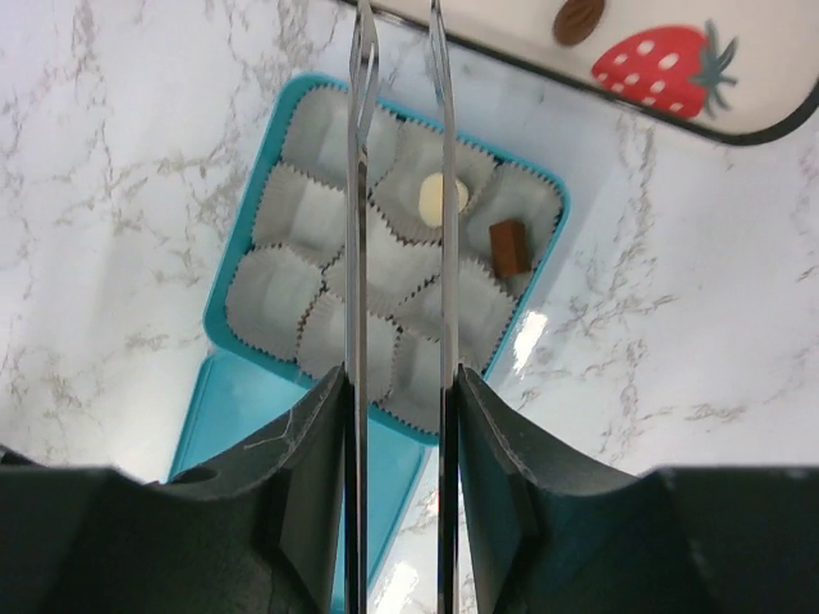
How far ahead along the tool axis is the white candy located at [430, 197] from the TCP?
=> 18.7 cm.
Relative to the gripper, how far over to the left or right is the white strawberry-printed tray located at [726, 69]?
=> Right by 19.9 cm.
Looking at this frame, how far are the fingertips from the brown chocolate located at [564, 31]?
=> 26.8 cm.
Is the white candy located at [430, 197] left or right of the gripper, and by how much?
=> Right by 1.9 cm.
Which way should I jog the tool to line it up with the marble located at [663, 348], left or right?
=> Right.
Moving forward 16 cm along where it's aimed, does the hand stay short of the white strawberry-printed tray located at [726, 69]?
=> Yes.
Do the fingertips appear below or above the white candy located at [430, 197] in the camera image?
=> Below.
